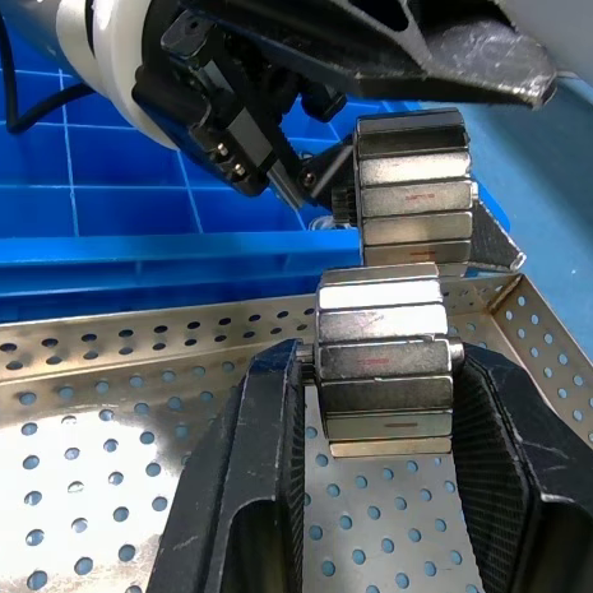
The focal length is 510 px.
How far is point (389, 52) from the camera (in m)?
0.08
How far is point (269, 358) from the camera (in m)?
0.09
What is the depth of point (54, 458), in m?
0.20
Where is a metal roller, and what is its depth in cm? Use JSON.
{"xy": [381, 369], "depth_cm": 8.2}
